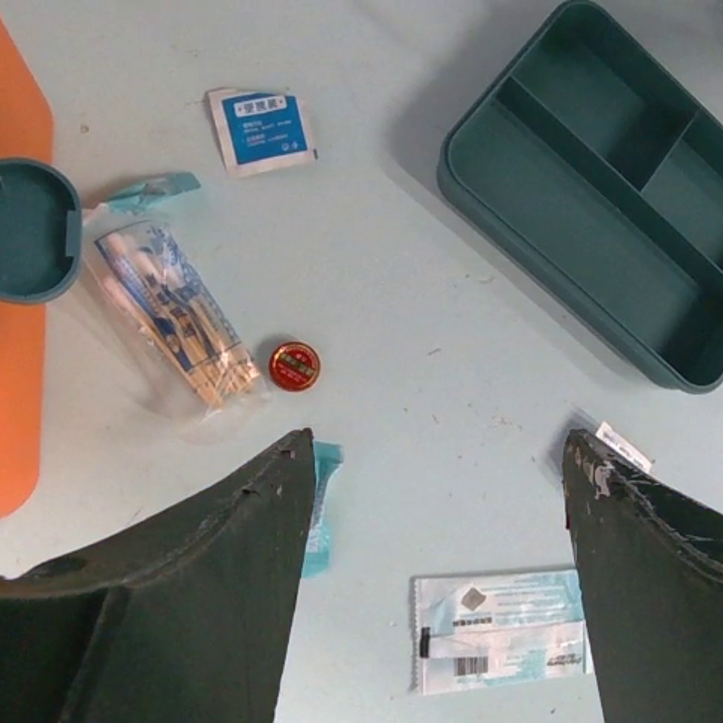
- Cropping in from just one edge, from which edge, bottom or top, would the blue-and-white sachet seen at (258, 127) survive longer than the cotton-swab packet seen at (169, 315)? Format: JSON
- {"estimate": "bottom"}
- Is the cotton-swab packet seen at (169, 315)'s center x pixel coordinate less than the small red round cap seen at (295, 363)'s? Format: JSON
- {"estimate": "yes"}
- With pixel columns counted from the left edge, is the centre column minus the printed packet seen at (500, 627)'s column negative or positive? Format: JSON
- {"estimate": "negative"}
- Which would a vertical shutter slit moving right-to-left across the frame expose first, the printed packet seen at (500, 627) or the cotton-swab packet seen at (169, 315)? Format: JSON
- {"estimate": "the printed packet"}
